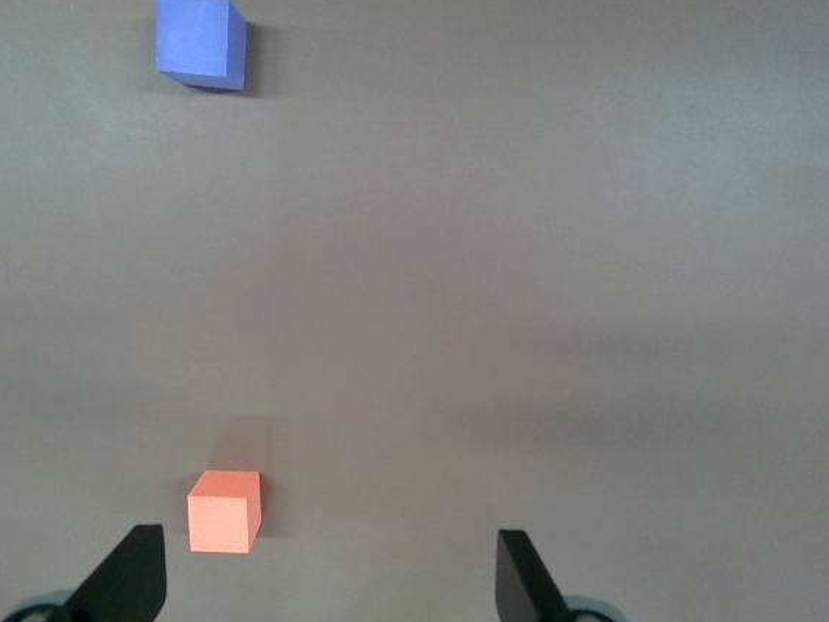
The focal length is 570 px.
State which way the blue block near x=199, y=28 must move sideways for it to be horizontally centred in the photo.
right
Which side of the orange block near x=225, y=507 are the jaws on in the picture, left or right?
right
